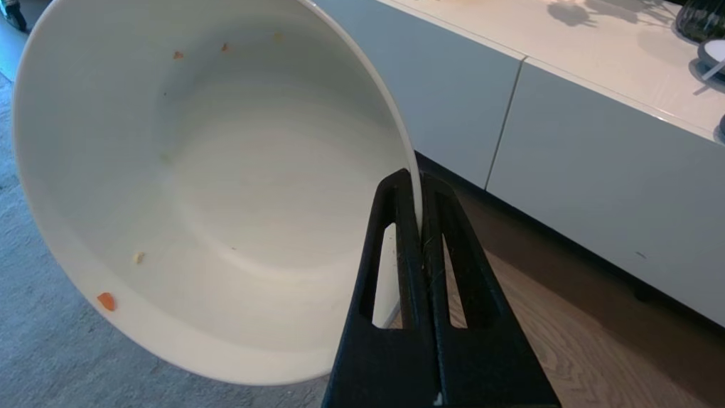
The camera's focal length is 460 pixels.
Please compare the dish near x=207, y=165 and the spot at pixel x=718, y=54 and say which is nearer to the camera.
dish near x=207, y=165
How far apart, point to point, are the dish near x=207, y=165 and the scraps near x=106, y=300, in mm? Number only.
56
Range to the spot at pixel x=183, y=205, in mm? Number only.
171
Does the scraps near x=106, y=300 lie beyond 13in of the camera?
no
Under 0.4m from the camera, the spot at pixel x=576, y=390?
no
